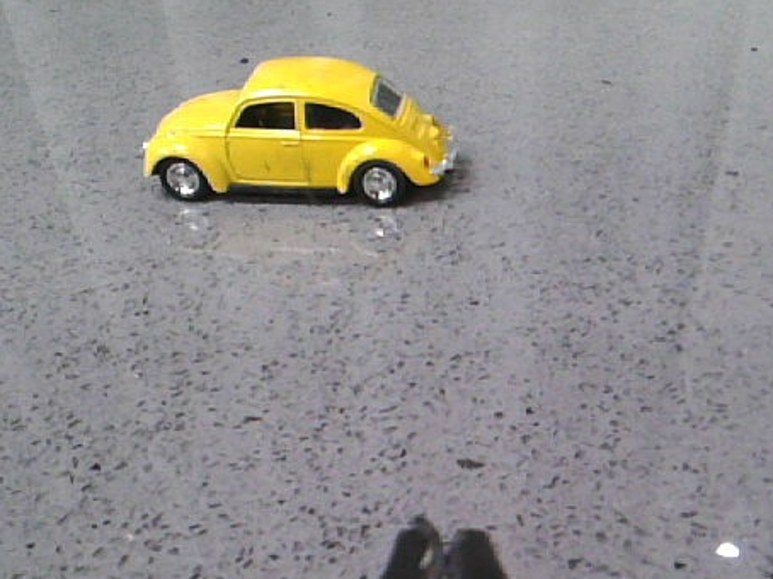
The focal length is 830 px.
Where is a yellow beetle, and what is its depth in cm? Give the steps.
Location: (310, 121)
Opposite edges: (159, 126), (450, 133)
Size in pixels = √((450 - 159)² + (133 - 126)²) = 291 px
Physical size ≈ 10.4 cm
Depth = focal length · physical size / size in pixels = 830 · 10.4 / 291 = 29.7 cm
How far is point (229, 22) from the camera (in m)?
0.475
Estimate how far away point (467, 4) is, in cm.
49.9
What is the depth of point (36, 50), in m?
0.440
